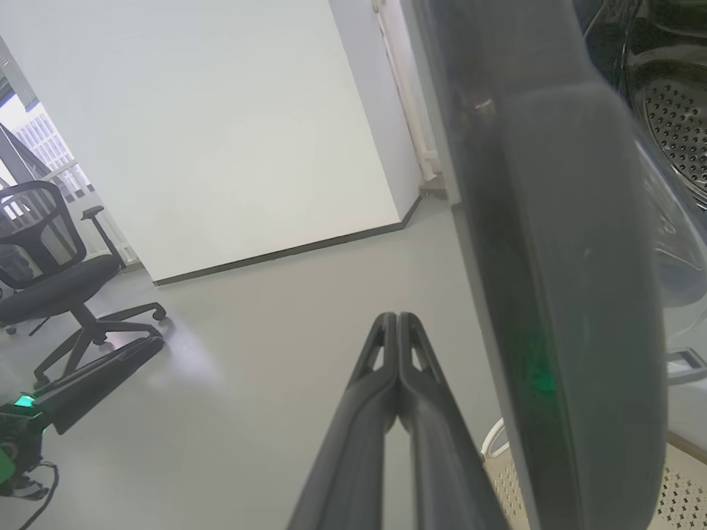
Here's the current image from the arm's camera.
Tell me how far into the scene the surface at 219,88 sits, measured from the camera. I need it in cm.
183.5 cm, roughly.
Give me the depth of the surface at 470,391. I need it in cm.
Estimated at 76.9 cm.
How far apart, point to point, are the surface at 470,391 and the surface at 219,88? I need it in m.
Looks like 1.778 m.
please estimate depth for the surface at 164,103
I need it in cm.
Approximately 195.6 cm.
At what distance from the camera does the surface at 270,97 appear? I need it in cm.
Roughly 177.7 cm from the viewpoint.
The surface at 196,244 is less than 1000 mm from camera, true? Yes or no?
No
